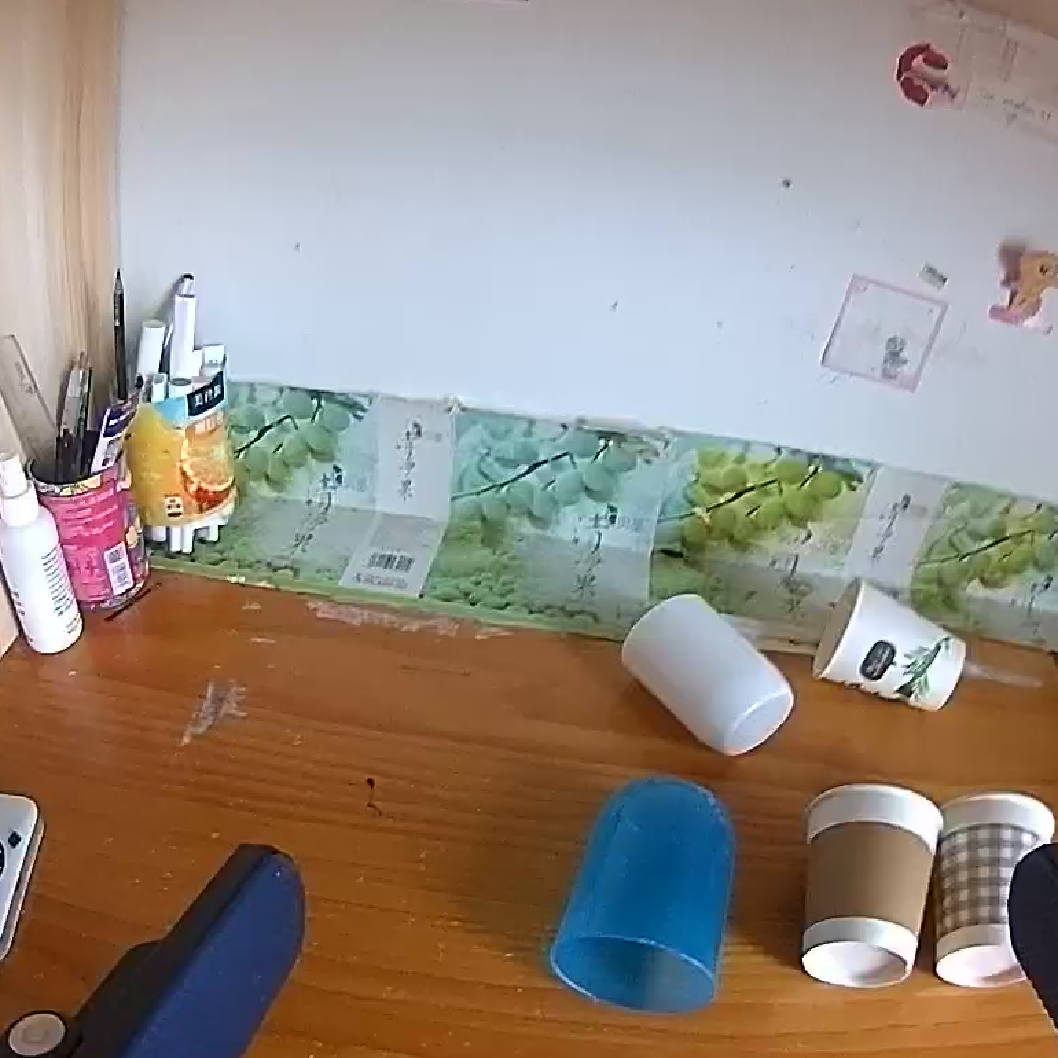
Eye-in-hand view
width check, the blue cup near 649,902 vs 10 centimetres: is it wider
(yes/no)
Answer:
no
